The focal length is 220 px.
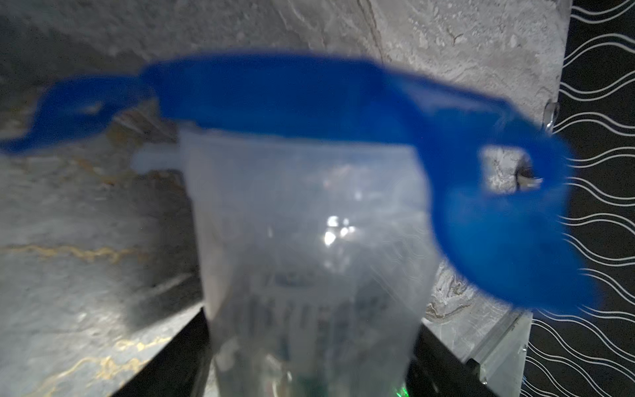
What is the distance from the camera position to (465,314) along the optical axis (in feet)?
0.854

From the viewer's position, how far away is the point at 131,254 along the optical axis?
9.0cm

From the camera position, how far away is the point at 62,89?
0.239 ft

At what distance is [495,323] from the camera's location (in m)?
0.320

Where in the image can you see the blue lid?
(292, 90)

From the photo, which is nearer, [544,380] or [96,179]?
[96,179]

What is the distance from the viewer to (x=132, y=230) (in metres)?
0.089

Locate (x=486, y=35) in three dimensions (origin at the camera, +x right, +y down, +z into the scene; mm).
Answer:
(151, -124, 186)

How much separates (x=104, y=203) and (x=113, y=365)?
0.066 meters

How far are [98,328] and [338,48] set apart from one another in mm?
162

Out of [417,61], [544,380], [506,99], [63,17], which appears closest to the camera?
[63,17]

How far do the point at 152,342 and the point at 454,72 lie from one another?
249mm

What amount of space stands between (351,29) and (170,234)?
0.132m

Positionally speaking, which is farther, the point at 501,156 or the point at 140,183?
the point at 501,156

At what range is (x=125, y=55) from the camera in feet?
0.259

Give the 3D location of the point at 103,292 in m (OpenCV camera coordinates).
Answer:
(-0.081, 0.036, 0.088)

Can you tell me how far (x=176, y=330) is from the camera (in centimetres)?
10.5

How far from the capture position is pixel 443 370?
0.062 metres
